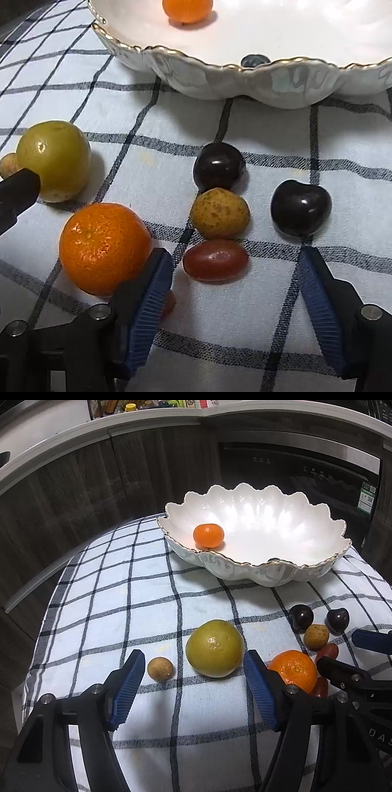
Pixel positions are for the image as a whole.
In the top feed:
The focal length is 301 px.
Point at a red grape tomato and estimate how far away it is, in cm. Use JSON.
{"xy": [215, 261], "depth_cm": 12.9}
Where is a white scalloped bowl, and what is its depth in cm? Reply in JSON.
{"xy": [279, 82], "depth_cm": 13.0}
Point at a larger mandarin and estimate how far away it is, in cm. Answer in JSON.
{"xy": [105, 249], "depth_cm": 11.4}
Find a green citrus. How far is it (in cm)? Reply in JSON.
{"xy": [54, 160], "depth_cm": 13.9}
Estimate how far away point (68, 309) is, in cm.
12.9
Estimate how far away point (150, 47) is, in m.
0.13
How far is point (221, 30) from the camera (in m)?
0.24
